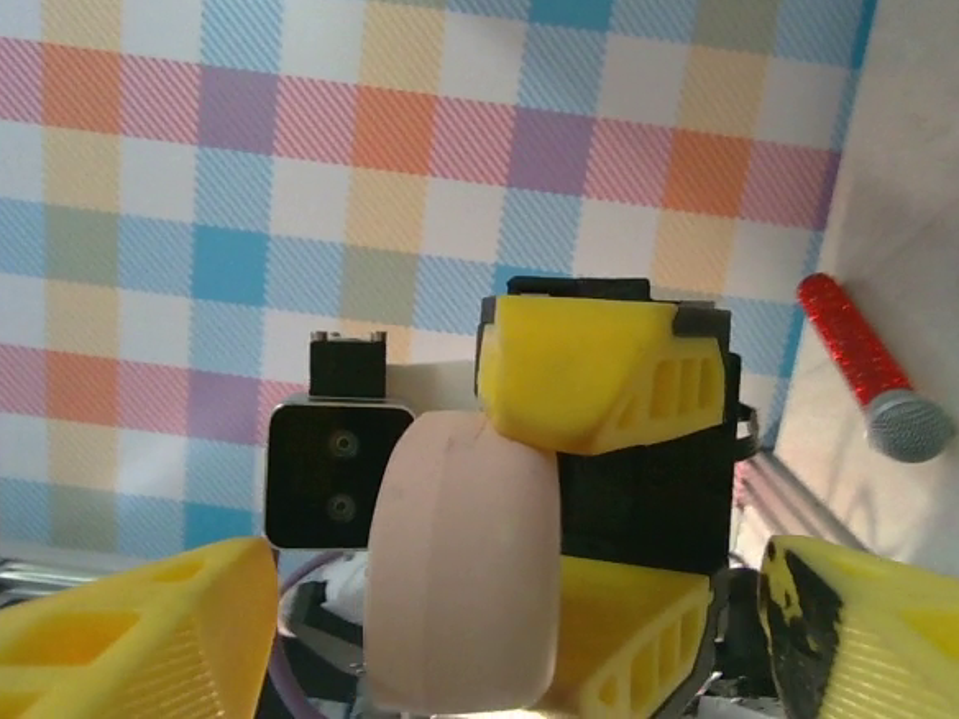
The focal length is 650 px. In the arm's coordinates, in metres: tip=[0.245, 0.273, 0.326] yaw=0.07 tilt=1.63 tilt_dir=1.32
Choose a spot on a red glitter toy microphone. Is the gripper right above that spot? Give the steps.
Red glitter toy microphone: at (910, 427)
Going straight down, the gripper lands at: (516, 570)
Offset right in the picture ≈ -0.030 m (measured in the arm's xy plane; from this camera angle, the point appears right of the landing spot)
Offset up in the picture ≈ 0.341 m
Picture right, in the arm's axes = (cos(yaw), sin(yaw)) = (cos(0.07), sin(0.07)) = (0.998, 0.070)
Picture up, in the arm's axes = (-sin(yaw), cos(yaw)) = (-0.070, 0.998)
Move = offset right × picture right + offset up × picture up = -0.030 × (0.998, 0.070) + 0.341 × (-0.070, 0.998) = (-0.054, 0.338) m
New position = tip + move = (0.245, 0.273) + (-0.054, 0.338) = (0.191, 0.611) m
Length of the move = √((-0.054)² + 0.338²) = 0.342 m
Lined up (within 0.02 m)? 0.342 ≥ 0.02, so no
